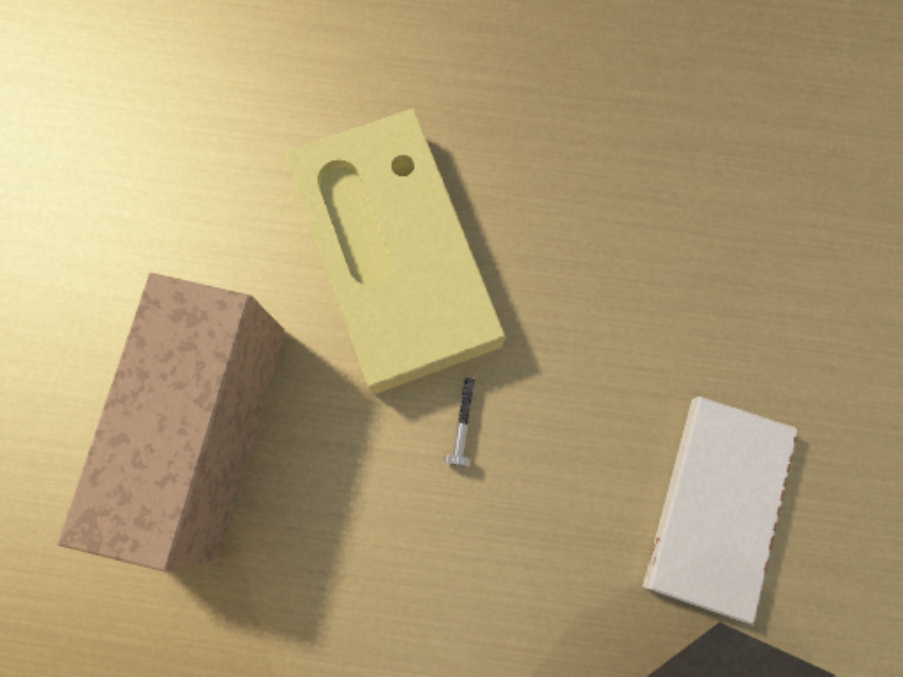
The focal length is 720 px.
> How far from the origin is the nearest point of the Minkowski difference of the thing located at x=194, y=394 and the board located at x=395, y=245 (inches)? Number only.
0.9
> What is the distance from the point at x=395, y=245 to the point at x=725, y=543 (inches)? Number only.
5.9
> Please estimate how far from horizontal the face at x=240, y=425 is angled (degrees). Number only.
90
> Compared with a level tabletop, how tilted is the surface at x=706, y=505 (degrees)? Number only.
0
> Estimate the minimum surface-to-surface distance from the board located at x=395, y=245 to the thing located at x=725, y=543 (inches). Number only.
2.8
